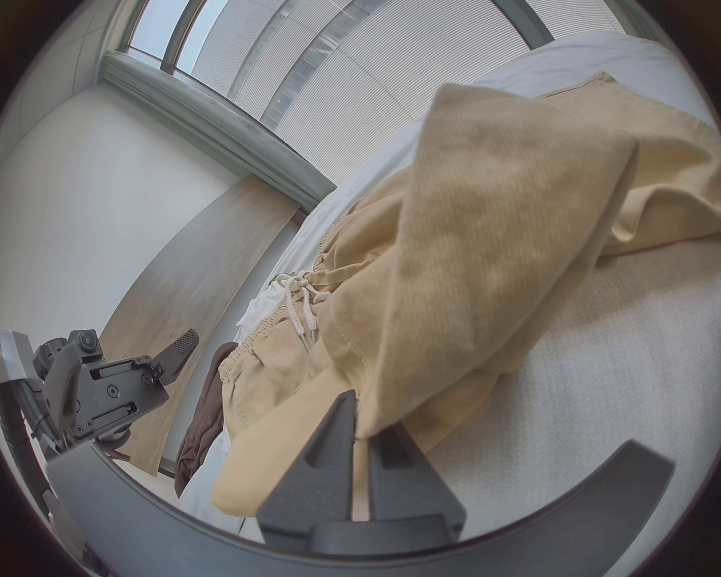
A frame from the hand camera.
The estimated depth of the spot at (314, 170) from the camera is 1.011 meters.
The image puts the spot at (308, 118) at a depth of 0.862 meters.
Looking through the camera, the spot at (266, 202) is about 1.043 meters away.
